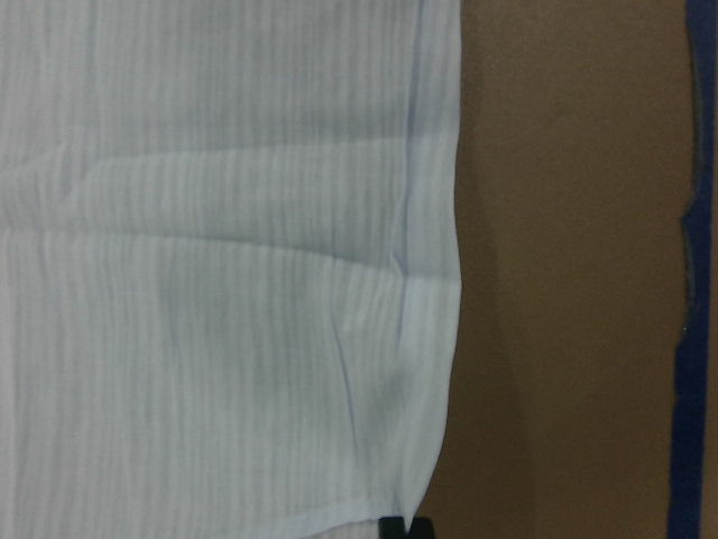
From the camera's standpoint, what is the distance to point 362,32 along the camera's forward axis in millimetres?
176

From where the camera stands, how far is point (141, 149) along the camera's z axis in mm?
183

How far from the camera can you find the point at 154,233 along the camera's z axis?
18.1cm

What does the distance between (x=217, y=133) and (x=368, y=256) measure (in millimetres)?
68

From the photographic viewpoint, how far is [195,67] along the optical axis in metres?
0.18

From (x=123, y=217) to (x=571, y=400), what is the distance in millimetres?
163

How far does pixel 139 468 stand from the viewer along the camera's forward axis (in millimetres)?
181

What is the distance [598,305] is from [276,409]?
0.366ft

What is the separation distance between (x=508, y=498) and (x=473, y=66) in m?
0.14

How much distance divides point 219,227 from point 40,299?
0.07m

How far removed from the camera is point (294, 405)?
176mm

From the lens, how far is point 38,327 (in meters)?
0.18

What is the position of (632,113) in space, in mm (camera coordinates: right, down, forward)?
(88, -50, 167)

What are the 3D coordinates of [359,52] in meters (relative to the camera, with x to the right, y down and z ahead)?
(0.000, -0.073, 0.175)

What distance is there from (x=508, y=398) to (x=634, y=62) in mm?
116

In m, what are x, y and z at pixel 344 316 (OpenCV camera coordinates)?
(-0.005, 0.016, 0.174)

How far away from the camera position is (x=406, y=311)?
17.2cm

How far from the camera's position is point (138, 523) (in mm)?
181
